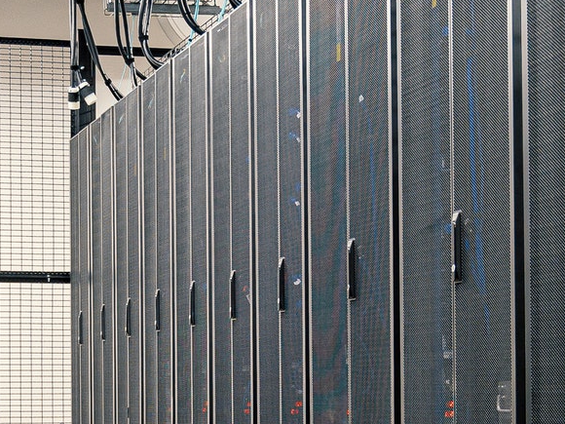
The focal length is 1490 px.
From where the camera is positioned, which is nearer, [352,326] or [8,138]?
[352,326]

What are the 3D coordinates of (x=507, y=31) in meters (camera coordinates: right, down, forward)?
(0.62, -0.49, 4.11)

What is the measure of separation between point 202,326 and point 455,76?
2828mm

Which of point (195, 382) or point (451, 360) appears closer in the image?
point (451, 360)

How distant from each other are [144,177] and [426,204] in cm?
357

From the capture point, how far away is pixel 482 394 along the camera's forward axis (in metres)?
4.23

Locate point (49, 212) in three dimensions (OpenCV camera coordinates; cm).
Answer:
(-165, 1, 1061)

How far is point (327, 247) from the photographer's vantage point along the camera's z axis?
5.42 metres

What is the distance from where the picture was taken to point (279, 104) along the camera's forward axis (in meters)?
5.94

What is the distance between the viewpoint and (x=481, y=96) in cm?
427

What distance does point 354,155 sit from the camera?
5179 mm

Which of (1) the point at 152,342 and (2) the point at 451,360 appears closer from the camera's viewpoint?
(2) the point at 451,360

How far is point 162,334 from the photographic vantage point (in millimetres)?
7608

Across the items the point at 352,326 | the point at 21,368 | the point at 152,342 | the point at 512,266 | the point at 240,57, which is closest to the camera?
the point at 512,266

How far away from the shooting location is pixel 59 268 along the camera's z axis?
10.5 m

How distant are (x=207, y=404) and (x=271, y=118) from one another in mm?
1575

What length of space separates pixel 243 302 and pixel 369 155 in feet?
5.01

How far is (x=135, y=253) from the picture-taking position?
8138mm

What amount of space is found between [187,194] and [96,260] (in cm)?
200

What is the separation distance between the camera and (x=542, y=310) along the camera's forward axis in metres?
3.92

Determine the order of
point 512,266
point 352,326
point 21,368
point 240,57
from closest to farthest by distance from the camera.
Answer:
1. point 512,266
2. point 352,326
3. point 240,57
4. point 21,368

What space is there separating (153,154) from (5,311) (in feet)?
10.1

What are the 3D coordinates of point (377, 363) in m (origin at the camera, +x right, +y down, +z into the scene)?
(0.32, 0.50, 4.95)
